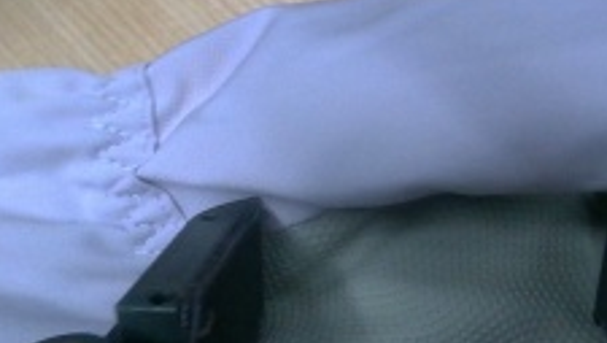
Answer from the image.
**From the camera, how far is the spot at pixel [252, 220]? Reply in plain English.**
The spot at pixel [252, 220] sits 9.8 cm from the camera.

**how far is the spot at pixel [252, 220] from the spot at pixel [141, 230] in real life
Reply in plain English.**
The estimated distance from the spot at pixel [252, 220] to the spot at pixel [141, 230] is 2.9 cm.

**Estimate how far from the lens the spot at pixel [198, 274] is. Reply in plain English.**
Looking through the camera, the spot at pixel [198, 274] is about 7.8 cm away.

